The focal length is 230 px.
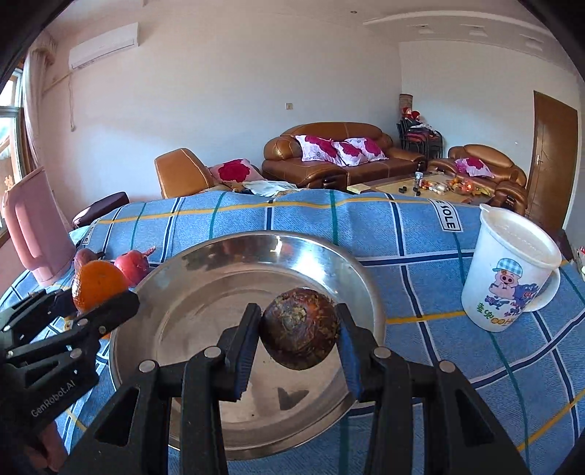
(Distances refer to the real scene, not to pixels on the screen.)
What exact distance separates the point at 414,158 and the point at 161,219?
3.302m

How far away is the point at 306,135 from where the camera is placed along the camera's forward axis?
7.468 feet

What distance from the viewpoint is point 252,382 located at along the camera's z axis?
146 millimetres

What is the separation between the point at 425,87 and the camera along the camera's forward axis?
2.723 m

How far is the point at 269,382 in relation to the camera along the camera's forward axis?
0.481 feet

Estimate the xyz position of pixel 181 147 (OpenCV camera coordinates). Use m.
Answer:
(-1.205, -1.103, 1.973)

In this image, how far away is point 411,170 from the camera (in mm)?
2622

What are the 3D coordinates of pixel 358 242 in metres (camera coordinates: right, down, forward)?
(0.072, -0.011, 0.248)

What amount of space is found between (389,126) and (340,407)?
14.064 feet

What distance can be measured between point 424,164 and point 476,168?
2.796 ft

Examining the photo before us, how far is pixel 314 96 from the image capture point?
2.462 m

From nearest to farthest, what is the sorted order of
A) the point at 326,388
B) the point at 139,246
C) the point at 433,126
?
the point at 326,388 → the point at 139,246 → the point at 433,126

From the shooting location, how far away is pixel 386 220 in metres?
0.252

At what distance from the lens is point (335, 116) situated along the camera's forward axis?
8.965 feet

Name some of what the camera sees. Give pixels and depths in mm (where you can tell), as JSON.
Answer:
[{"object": "steel bowl", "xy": [204, 292], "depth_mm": 232}, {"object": "pink jug", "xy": [37, 234]}, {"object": "white cartoon mug", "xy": [511, 277]}, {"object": "blue checked desk", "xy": [421, 234], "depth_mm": 237}]

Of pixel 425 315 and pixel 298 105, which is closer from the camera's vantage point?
pixel 425 315

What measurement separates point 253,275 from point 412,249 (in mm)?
187

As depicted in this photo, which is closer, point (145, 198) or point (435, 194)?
point (435, 194)
